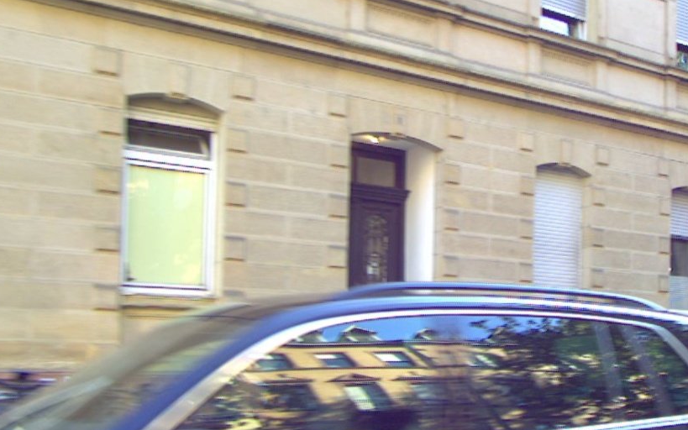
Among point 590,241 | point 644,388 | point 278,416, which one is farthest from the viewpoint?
point 590,241

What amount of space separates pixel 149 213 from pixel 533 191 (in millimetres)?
5611

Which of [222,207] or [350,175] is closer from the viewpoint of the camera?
[222,207]

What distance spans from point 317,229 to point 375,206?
6.35 feet

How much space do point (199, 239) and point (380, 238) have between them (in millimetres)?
3072

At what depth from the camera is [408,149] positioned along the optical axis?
11.7 meters

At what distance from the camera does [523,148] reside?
1169cm

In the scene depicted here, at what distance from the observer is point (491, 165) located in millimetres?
11386

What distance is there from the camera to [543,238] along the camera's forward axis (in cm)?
1203

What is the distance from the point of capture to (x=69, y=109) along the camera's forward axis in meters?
8.81

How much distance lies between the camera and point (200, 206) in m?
9.59

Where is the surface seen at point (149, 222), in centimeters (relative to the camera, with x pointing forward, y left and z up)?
(932, 214, -9)

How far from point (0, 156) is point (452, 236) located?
216 inches

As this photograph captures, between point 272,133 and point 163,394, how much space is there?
7771 millimetres

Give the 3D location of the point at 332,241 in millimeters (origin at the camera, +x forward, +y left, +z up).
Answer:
(10072, 139, -314)

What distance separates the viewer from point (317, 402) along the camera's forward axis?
354 centimetres

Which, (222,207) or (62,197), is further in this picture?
(222,207)

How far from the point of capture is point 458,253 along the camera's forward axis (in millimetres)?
10988

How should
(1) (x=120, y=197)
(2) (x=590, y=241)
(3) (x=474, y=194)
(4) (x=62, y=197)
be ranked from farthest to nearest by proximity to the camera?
(2) (x=590, y=241)
(3) (x=474, y=194)
(1) (x=120, y=197)
(4) (x=62, y=197)

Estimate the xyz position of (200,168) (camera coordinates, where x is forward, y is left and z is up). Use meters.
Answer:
(9.64, 1.62, 0.49)

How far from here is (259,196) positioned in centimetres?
969

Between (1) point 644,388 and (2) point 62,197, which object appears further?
(2) point 62,197

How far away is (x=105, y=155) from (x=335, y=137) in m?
2.76
